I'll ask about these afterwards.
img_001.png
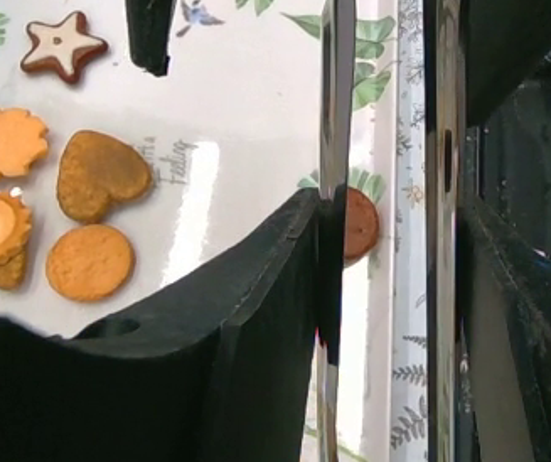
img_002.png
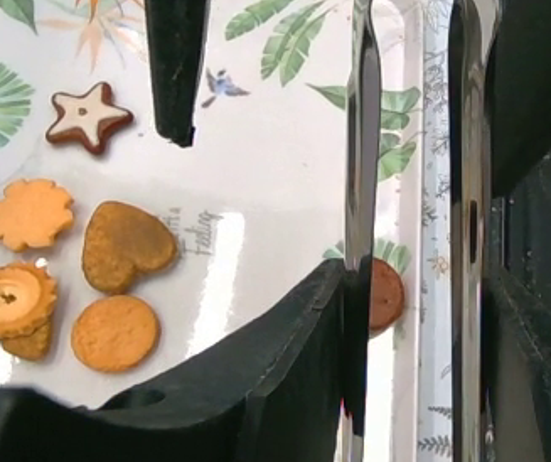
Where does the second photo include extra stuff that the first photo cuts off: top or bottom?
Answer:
top
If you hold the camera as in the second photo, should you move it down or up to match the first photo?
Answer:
down
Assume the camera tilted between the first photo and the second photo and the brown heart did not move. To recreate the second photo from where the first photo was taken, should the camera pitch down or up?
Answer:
up
